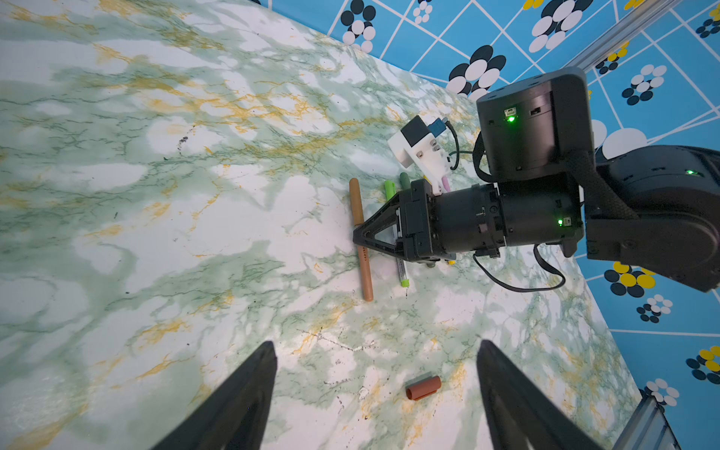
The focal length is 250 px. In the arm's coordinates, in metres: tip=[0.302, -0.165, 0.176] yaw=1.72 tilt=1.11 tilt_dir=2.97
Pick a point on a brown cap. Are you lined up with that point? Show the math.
Brown cap: at (421, 389)
Spot straight below the gripper: (272, 366)
Offset right in the image ≈ 0.152 m
Offset up in the image ≈ -0.020 m
Image right, in the arm's axes = (cos(yaw), sin(yaw)) = (cos(1.72), sin(1.72)) = (-0.149, 0.989)
Image up, in the arm's axes = (-sin(yaw), cos(yaw)) = (-0.989, -0.149)
Move = offset right * image right + offset up * image up = 0.152 * (-0.149, 0.989) + (-0.020) * (-0.989, -0.149) = (-0.003, 0.153) m
Target = tip + move = (0.302, -0.165) + (-0.003, 0.153) = (0.299, -0.012) m
Distance to move = sqrt((-0.003)^2 + 0.153^2) = 0.153 m
Lined up (within 0.02 m)? 0.153 >= 0.02, so no
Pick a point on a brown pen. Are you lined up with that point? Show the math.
Brown pen: at (356, 202)
Spot straight below the gripper: (272, 366)
Offset right in the image ≈ 0.065 m
Offset up in the image ≈ 0.163 m
Image right, in the arm's axes = (cos(yaw), sin(yaw)) = (cos(1.72), sin(1.72)) = (-0.149, 0.989)
Image up, in the arm's axes = (-sin(yaw), cos(yaw)) = (-0.989, -0.149)
Move = offset right * image right + offset up * image up = 0.065 * (-0.149, 0.989) + 0.163 * (-0.989, -0.149) = (-0.171, 0.040) m
Target = tip + move = (0.302, -0.165) + (-0.171, 0.040) = (0.131, -0.125) m
Distance to move = sqrt((-0.171)^2 + 0.040^2) = 0.176 m
Lined up (within 0.02 m)? 0.176 >= 0.02, so no
